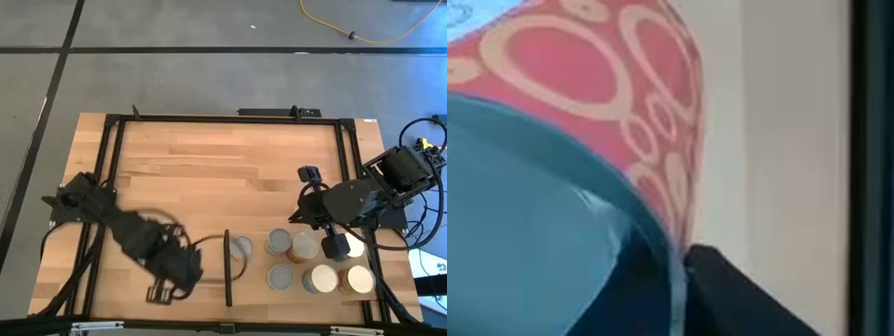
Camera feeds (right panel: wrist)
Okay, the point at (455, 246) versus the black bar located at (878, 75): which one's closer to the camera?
the point at (455, 246)
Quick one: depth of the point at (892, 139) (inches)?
14.2 in
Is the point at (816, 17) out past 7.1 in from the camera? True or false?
true
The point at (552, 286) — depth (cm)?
12.1 cm
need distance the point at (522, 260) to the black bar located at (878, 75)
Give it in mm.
265 mm
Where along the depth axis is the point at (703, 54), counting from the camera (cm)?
33.4 cm
